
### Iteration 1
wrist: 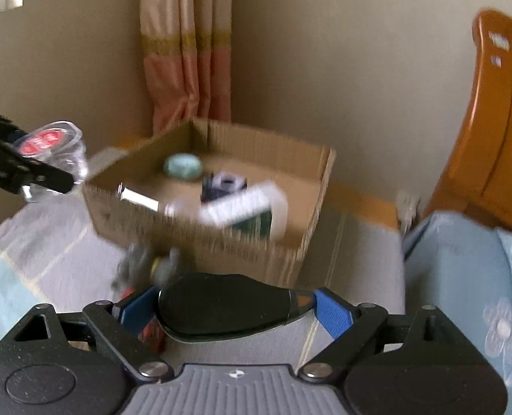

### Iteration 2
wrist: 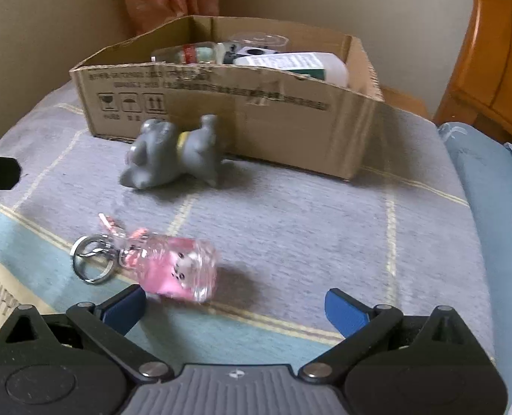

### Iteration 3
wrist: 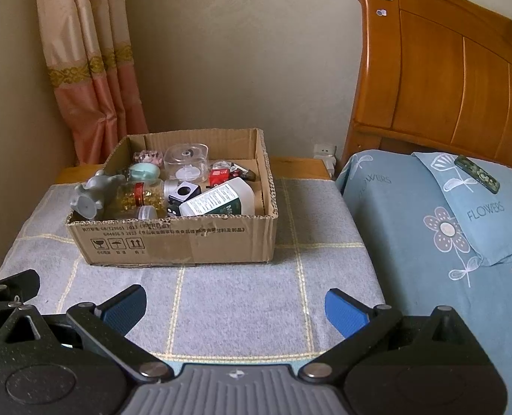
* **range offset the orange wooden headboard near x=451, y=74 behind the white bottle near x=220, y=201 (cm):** 33
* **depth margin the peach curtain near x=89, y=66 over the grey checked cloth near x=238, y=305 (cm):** 24
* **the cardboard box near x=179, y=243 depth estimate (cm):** 30
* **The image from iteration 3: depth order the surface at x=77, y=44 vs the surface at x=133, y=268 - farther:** surface at x=77, y=44
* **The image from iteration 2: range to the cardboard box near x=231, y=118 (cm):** 19
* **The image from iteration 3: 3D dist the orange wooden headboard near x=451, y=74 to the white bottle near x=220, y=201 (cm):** 86
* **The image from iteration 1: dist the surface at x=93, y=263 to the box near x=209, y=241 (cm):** 15
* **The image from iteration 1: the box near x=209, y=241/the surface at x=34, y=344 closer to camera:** surface at x=34, y=344
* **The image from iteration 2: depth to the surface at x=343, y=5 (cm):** 62
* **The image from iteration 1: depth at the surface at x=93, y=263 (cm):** 28
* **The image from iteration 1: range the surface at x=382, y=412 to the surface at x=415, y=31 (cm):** 88
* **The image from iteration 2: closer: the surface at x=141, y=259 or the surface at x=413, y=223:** surface at x=141, y=259
